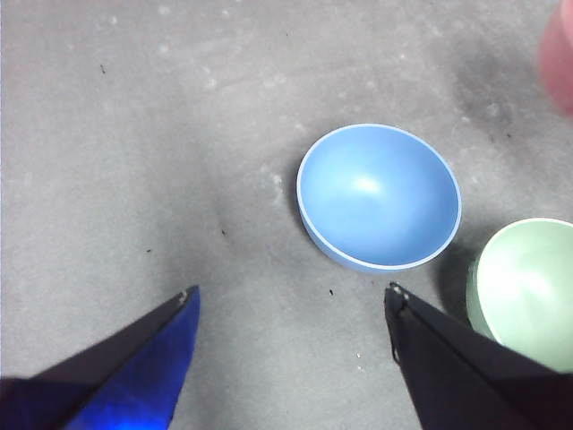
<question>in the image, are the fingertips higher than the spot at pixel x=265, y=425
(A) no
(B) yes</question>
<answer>B</answer>
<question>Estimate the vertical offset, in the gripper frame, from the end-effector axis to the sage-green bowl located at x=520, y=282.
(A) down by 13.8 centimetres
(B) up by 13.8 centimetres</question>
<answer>A</answer>
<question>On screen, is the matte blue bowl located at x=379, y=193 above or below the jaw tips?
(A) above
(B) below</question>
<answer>A</answer>
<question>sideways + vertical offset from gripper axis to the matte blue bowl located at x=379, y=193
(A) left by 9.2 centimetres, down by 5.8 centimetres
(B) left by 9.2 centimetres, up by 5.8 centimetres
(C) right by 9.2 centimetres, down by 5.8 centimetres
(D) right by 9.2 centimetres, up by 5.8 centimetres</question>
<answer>C</answer>
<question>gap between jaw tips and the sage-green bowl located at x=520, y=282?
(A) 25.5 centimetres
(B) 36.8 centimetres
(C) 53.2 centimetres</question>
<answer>B</answer>
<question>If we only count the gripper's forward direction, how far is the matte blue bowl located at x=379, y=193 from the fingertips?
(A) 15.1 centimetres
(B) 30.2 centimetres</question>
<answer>B</answer>
